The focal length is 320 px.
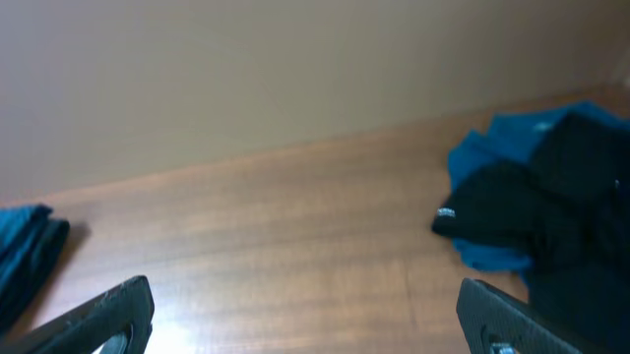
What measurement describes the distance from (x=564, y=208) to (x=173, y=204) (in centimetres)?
62.7

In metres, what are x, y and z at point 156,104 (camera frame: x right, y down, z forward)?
(-0.280, -0.128, 0.571)

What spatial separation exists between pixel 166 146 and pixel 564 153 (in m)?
0.69

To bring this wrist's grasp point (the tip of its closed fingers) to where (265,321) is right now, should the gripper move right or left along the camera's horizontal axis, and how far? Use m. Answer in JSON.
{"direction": "left", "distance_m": 0.061}

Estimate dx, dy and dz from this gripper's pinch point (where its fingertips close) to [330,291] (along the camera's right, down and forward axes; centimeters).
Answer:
(2.4, 12.0, 33.0)

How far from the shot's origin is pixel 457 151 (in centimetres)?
53.8

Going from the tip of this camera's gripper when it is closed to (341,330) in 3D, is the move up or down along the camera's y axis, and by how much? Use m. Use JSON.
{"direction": "down", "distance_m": 0.154}

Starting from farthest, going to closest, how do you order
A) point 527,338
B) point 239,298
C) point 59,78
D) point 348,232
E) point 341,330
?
point 59,78 → point 348,232 → point 239,298 → point 341,330 → point 527,338

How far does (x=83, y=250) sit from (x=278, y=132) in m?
0.42

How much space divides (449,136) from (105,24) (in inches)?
23.20

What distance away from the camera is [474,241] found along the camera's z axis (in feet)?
1.36

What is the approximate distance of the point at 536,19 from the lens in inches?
19.91

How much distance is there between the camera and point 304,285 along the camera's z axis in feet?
1.44

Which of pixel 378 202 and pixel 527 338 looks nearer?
pixel 527 338

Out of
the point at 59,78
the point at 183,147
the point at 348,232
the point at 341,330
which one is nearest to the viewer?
the point at 341,330

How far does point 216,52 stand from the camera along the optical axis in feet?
1.68

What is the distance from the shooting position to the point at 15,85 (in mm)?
526

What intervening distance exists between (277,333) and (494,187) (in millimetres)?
361

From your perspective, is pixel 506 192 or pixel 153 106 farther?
pixel 153 106

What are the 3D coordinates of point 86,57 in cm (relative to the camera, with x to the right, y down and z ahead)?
(-35.9, -18.8, 50.2)

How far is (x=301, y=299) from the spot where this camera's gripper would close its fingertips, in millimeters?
356

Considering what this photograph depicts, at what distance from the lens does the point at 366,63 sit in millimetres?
542

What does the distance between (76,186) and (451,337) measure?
30.76 inches

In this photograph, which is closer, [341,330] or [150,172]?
[341,330]

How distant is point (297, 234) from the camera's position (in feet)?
1.64

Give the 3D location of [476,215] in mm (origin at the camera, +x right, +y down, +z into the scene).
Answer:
(222, 54, 428)

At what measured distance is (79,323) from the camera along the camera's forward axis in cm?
6.5
